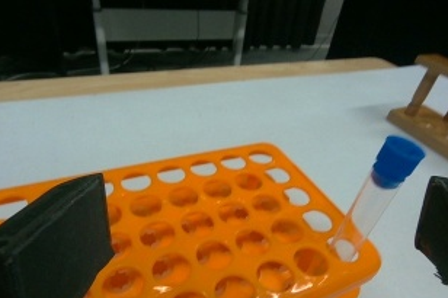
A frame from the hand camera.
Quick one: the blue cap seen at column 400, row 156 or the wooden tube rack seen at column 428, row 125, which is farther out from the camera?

That would be the wooden tube rack.

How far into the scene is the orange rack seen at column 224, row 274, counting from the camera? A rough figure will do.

That's 15 centimetres.

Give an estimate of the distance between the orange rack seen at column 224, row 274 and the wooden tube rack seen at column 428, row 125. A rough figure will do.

Approximately 35 centimetres.

